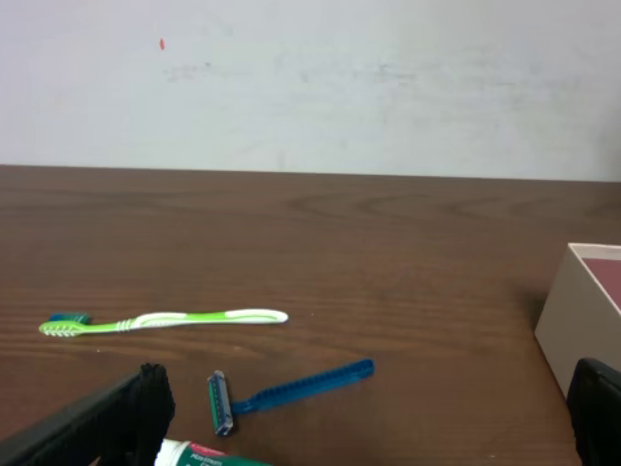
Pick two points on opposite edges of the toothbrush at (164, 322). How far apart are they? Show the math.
Actual size ≈ 19.3 cm
Edges: (39, 326), (287, 319)
Size in the image = √((287 − 39)² + (326 − 319)²) = 248 px
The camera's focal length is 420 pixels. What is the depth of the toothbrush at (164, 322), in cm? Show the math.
Depth = focal length × actual size / size in the image = 420 × 19.3 / 248 = 32.7 cm
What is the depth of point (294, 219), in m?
0.500
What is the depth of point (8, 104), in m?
0.544
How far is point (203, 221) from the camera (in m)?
0.482
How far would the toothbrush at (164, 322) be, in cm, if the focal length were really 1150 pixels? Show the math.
Depth = focal length × actual size / size in the image = 1150 × 19.3 / 248 = 89.5 cm
